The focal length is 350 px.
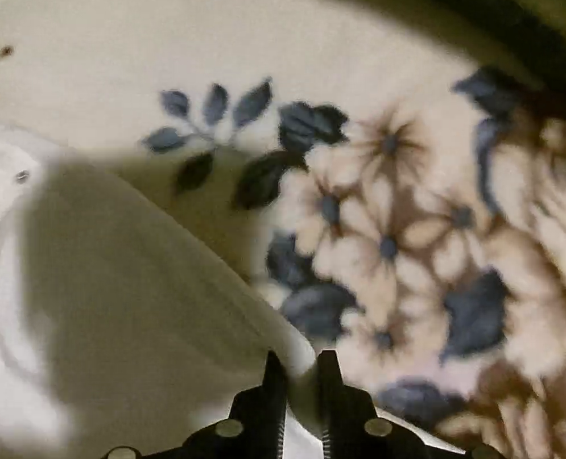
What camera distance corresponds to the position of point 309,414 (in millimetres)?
92

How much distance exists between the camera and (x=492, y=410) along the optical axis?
105 mm

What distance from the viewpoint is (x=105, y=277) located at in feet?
0.425

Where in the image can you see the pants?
(29, 270)

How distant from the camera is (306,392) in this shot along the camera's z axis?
0.093 meters

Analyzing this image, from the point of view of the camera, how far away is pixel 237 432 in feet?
0.226

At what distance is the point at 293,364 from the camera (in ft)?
0.313
